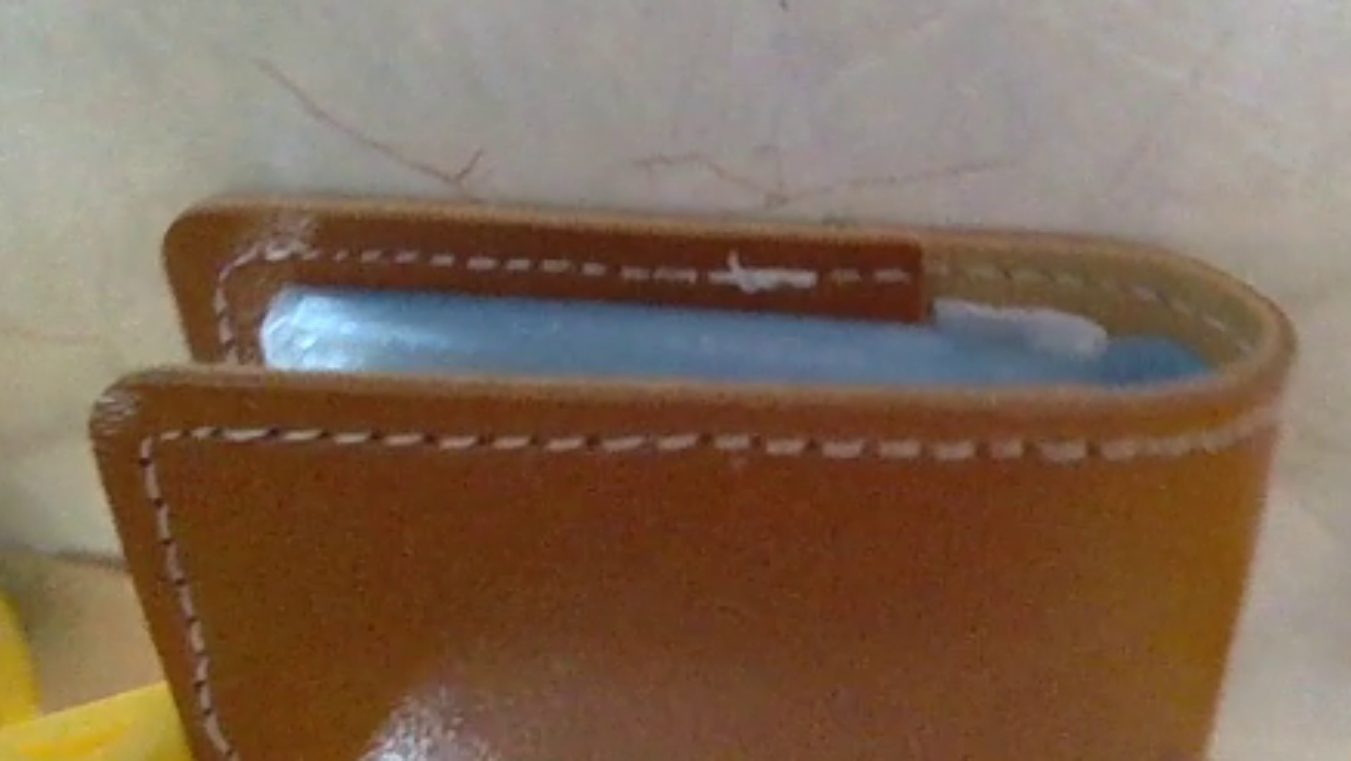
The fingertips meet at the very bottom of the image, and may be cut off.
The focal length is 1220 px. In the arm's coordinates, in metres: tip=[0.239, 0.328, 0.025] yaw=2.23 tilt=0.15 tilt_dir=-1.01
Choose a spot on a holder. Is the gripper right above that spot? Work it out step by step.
Holder: pixel (721, 679)
Spot straight below the gripper: (814, 734)
Gap right in the picture ≈ -0.004 m
Gap up in the picture ≈ 0.017 m
Picture right, in the arm's axes = (cos(yaw), sin(yaw)) = (cos(2.23), sin(2.23)) = (-0.612, 0.790)
Picture up, in the arm's axes = (-sin(yaw), cos(yaw)) = (-0.790, -0.612)
Move = gap right * picture right + gap up * picture up = -0.004 * (-0.612, 0.790) + 0.017 * (-0.790, -0.612) = (-0.011, -0.014) m
Goal = tip + move = (0.239, 0.328) + (-0.011, -0.014) = (0.228, 0.314) m
Distance to move = sqrt((-0.011)^2 + (-0.014)^2) = 0.018 m
Lined up (within 0.02 m)? 0.018 < 0.02, so yes
